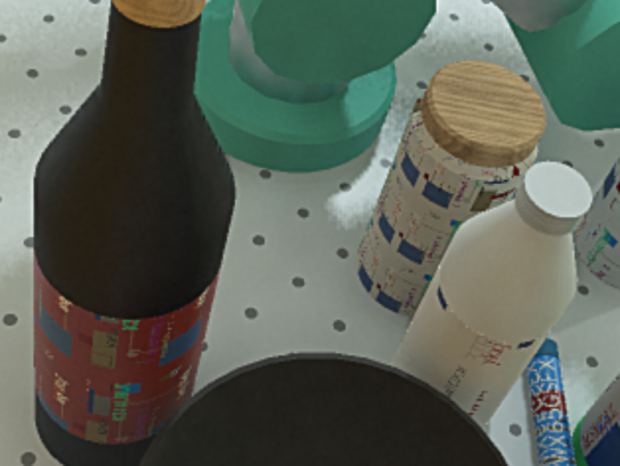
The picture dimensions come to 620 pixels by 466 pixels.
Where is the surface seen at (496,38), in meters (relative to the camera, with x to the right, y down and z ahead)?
(0.136, -0.142, 0.797)

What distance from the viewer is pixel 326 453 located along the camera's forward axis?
0.558 m

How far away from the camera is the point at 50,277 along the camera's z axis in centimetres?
43.1

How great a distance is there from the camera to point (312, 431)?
0.554 metres

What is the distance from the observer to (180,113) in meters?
0.377

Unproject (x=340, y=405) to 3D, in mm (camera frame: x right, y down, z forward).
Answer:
(15, 85, 550)

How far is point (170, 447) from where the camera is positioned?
505mm

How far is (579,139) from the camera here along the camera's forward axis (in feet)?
2.467

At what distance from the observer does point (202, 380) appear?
59.2 cm

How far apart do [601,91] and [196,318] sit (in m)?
0.311

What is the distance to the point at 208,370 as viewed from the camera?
0.596m
